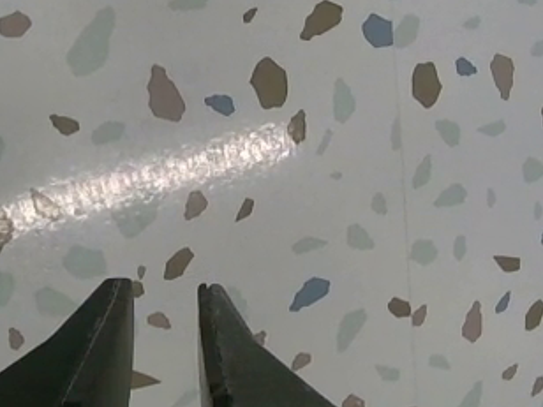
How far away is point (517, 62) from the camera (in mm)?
303

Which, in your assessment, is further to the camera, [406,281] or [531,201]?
[531,201]

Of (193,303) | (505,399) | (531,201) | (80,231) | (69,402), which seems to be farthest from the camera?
(505,399)

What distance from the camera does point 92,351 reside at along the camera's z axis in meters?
0.10

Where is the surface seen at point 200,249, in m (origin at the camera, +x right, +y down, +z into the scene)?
(-0.027, 0.017, 0.256)

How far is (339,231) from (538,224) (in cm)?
11.1

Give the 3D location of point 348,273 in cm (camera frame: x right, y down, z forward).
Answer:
(3.1, 2.9, 29.1)

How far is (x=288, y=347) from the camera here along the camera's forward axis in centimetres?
28.7

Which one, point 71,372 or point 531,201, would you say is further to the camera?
point 531,201

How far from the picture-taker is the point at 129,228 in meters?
0.24

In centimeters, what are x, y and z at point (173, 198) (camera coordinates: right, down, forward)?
(-3.5, -0.2, 24.5)

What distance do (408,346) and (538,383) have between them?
9.4 centimetres

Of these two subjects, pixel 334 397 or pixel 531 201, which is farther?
pixel 531 201

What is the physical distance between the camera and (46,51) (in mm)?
211

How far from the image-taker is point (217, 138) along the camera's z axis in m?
0.25

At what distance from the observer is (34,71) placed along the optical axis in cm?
21.1

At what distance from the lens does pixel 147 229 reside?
243 mm

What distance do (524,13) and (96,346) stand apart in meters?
0.26

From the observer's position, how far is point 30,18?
20.6 centimetres

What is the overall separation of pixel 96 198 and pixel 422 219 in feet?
0.47

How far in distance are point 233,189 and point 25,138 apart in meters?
0.08

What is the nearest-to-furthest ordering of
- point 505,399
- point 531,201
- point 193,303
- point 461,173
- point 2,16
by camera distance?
point 2,16, point 193,303, point 461,173, point 531,201, point 505,399

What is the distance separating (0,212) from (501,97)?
0.21 metres
